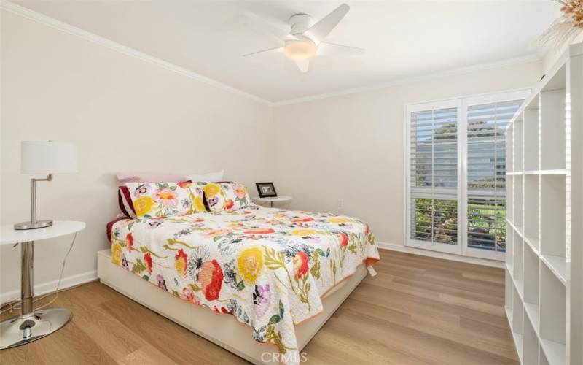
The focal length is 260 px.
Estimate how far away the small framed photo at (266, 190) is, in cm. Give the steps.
Edges: (257, 190), (275, 190)
Physical size ≈ 32.1 cm
Apparent size = 275 - 257 = 18 px
Distance = focal length * physical size / apparent size = 260 * 32.1 / 18 = 463.7 cm
